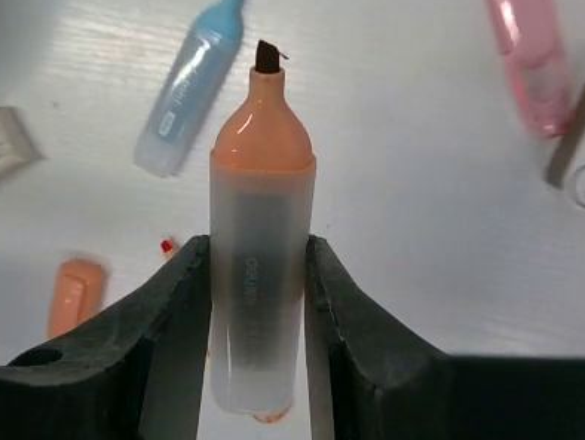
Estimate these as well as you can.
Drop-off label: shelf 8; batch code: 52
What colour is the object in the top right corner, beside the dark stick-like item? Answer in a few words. Pink.
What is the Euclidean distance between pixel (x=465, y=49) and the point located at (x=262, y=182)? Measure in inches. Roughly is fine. 7 inches.
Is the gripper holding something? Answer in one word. Yes
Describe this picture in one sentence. A dark gripper holds an uncapped highlighter with an orange top and a clear body above a pale surface where other items, including a blue marker and a pink object, are scattered.
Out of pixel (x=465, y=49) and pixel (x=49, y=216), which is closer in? Pixel (x=465, y=49).
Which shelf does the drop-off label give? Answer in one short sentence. The drop-off label gives shelf 8.
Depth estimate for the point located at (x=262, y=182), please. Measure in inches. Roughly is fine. 5 inches.
